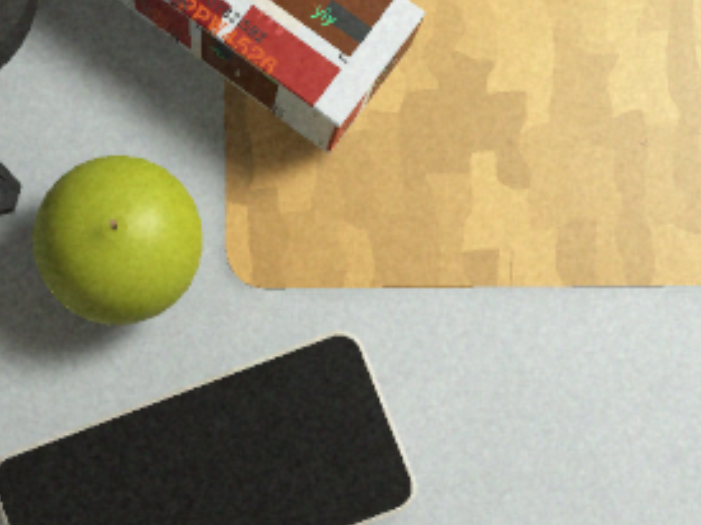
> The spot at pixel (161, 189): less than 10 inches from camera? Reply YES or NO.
NO.
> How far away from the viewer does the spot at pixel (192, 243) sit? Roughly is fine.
25 inches.
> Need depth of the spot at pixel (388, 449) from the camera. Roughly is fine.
26 inches.
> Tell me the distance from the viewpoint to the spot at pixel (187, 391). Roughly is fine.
26 inches.
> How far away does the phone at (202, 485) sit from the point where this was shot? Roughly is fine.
26 inches.
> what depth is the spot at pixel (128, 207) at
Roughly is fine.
24 inches.
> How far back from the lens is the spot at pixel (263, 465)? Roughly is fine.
26 inches.
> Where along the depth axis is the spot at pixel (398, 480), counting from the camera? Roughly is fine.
26 inches.
